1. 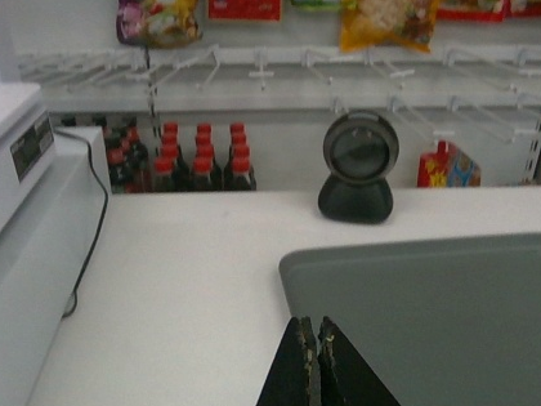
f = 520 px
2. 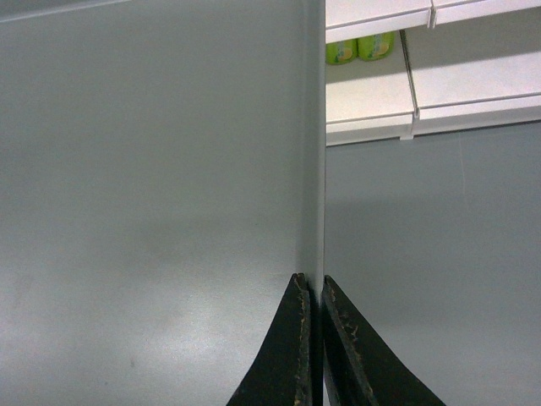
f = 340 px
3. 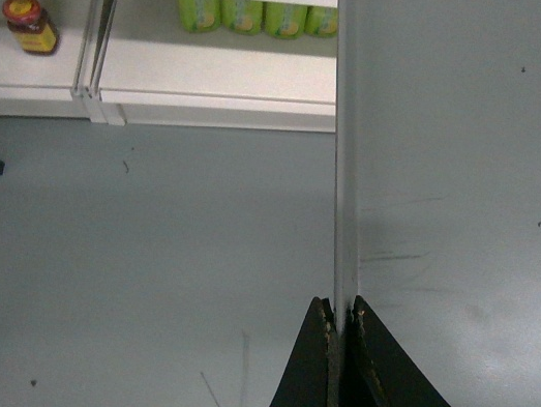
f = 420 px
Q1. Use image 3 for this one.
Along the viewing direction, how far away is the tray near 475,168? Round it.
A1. Roughly 5 inches.

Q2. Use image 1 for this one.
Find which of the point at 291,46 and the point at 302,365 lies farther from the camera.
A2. The point at 291,46 is further.

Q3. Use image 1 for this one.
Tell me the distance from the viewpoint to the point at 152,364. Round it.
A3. 17 inches from the camera.

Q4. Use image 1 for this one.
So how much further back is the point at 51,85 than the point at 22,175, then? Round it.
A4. By about 25 inches.

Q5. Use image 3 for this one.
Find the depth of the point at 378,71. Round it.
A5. Close to 5 inches.

